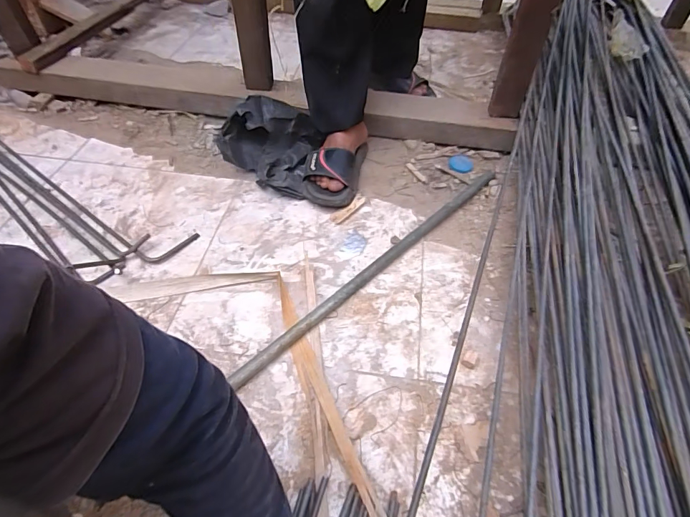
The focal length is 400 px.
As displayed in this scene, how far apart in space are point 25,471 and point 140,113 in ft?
3.60

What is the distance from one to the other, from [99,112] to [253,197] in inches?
22.19

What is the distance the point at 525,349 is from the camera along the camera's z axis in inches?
22.08

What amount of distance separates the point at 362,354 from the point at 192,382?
1.227 feet

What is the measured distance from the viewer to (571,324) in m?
0.56

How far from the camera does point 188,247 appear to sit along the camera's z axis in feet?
2.49

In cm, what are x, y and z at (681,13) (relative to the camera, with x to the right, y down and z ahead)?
(116.5, -84.7, 134.8)

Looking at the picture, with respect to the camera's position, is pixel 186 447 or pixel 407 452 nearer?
pixel 186 447

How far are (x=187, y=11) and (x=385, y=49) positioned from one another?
0.91 meters

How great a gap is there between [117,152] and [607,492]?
107.6cm

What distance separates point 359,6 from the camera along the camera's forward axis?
0.74 meters

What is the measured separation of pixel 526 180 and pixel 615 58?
25.97 inches

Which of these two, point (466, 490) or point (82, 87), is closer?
point (466, 490)

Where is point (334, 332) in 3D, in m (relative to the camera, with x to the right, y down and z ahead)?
(-0.015, 0.120, 0.646)

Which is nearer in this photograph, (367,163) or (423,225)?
(423,225)

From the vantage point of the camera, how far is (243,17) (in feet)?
2.92

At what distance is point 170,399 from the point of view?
25.4 cm

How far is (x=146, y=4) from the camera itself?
152.7 centimetres

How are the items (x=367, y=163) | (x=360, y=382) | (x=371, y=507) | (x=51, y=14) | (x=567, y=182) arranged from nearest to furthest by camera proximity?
(x=371, y=507) < (x=360, y=382) < (x=567, y=182) < (x=367, y=163) < (x=51, y=14)

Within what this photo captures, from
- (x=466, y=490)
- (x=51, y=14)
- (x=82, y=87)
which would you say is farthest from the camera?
(x=51, y=14)

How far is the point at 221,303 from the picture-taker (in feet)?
2.24

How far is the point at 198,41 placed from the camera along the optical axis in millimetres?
1374

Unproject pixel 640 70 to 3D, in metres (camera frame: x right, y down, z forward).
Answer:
(0.773, -0.491, 1.020)
